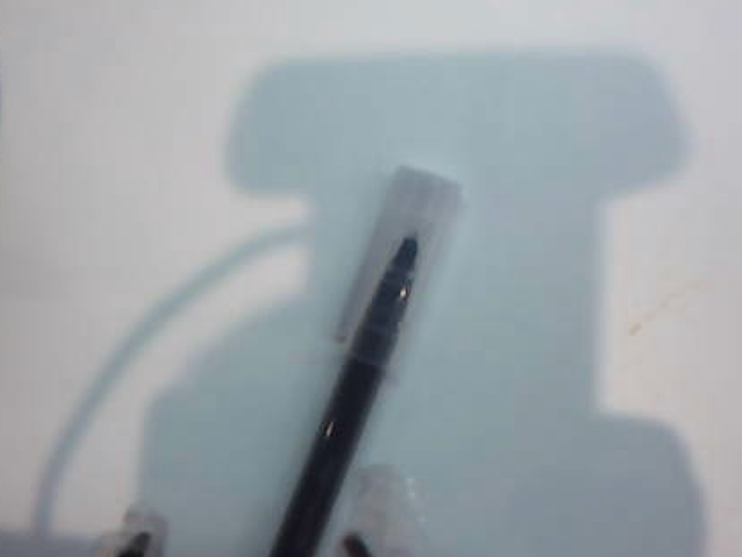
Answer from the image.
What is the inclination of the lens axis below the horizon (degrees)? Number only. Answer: 80
